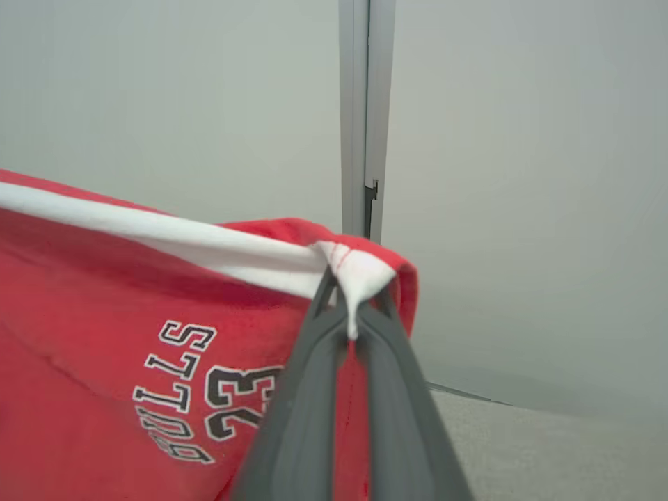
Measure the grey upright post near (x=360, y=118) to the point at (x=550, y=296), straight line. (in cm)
41.2
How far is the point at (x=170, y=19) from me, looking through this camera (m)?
0.490
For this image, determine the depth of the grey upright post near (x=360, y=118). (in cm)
48.7
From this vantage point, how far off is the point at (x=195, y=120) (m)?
0.562
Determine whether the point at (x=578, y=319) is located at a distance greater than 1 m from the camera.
no
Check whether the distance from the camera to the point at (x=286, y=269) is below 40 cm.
yes
